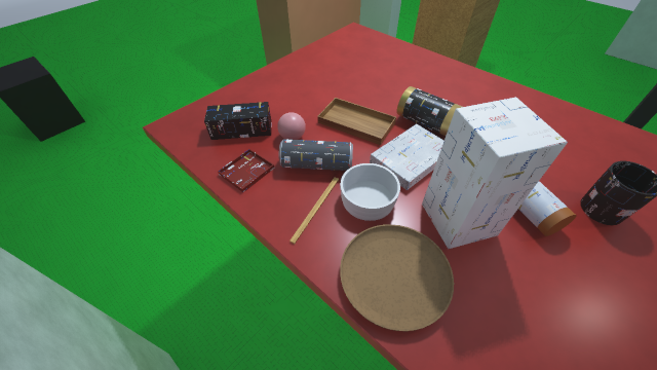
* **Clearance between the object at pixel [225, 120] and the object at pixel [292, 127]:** 0.019 meters
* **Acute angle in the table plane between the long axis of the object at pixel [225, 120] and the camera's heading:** 84 degrees
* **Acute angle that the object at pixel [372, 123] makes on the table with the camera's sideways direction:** 30 degrees
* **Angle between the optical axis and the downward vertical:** 40 degrees
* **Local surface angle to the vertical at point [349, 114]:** 88 degrees
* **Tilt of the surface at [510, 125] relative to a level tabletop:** 0 degrees
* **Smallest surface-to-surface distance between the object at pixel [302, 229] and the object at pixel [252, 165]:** 0.114 meters
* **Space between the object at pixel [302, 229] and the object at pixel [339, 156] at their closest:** 0.013 meters
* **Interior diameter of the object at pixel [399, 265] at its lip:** 0.156 meters
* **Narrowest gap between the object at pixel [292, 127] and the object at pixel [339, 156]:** 0.021 meters
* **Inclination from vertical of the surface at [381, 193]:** 89 degrees
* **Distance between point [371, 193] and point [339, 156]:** 0.087 meters
